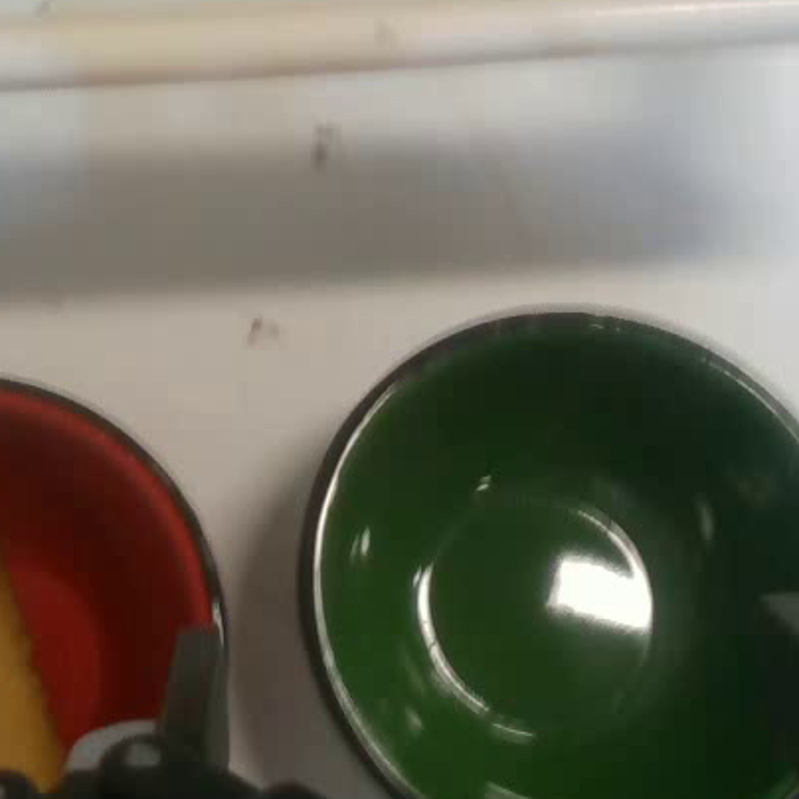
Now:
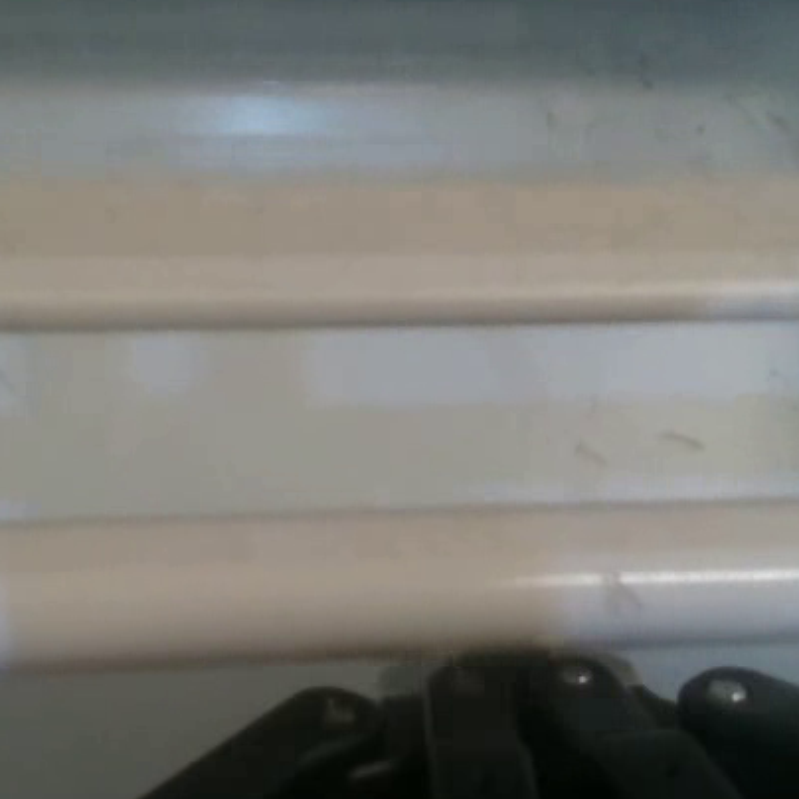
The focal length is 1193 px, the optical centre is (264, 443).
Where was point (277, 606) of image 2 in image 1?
[202, 47]
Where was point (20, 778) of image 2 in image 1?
[82, 244]
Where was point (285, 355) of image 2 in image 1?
out of view
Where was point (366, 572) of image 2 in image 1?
[249, 29]
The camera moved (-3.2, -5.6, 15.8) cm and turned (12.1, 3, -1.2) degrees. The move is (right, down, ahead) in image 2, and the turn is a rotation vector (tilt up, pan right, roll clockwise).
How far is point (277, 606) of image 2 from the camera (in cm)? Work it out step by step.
Same point in image 1: (202, 47)
Lens distortion: small
Without the rotation = (202, 47) rotated by (-12.1, -3, 1.2) degrees = (149, 309)
Disparity in y = 309 − 606 = -297 px
Pixels from centre = 309 − 443 = -134 px
Depth = (focal length × move down − pixels from centre × move ahead) ÷ disparity = (1193 × (-5.6) − (-134) × 15.8) ÷ (-297) = (-6680.8 − (-2117.2)) ÷ (-297) = -4563.6 ÷ (-297) = 15.4 cm
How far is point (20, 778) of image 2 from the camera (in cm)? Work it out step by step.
Same point in image 1: (82, 244)
Lens distortion: small
Without the rotation = (82, 244) rotated by (-12.1, -3, 1.2) degrees = (22, 493)
Disparity in y = 493 − 778 = -285 px
Pixels from centre = 493 − 443 = 50 px
Depth = (focal length × move down − pixels from centre × move ahead) ÷ disparity = (1193 × (-5.6) − 50 × 15.8) ÷ (-285) = (-6680.8 − 790) ÷ (-285) = -7470.8 ÷ (-285) = 26.2 cm
